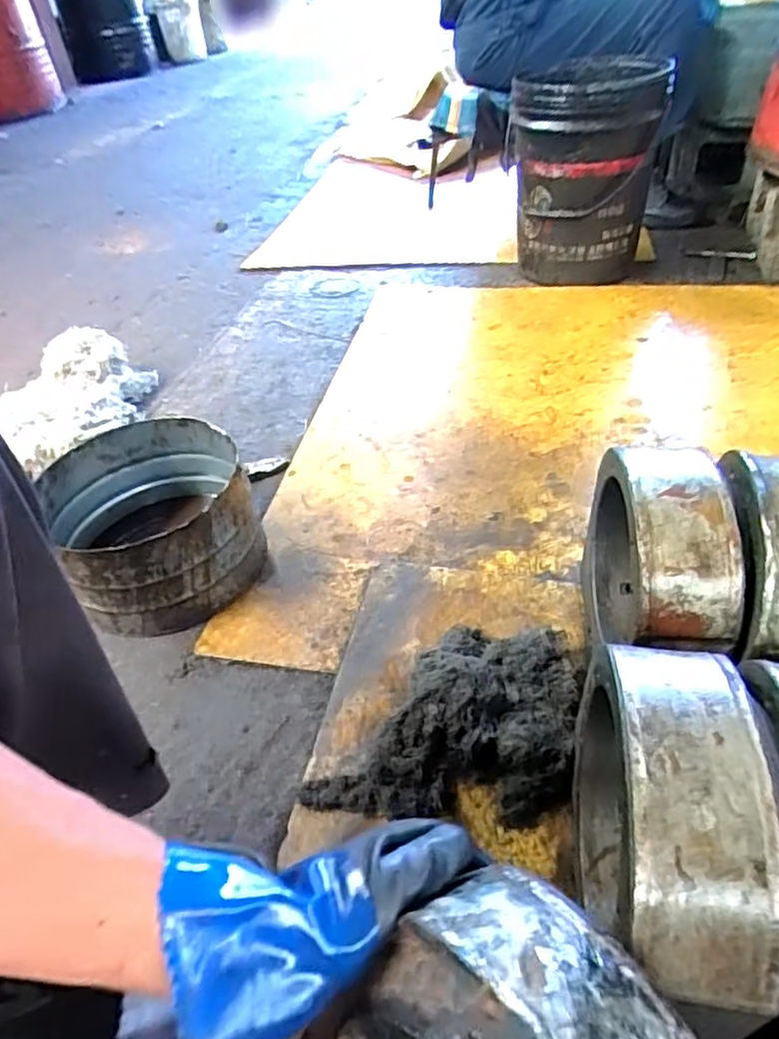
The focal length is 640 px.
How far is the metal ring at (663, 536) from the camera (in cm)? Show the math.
Endpoints: (666, 448), (666, 645)
Actual size ≈ 18.8 cm
Size in pixels = 645 − 448 = 197 px
Distance = focal length × actual size / size in pixels = 640 × 18.8 / 197 = 61.1 cm
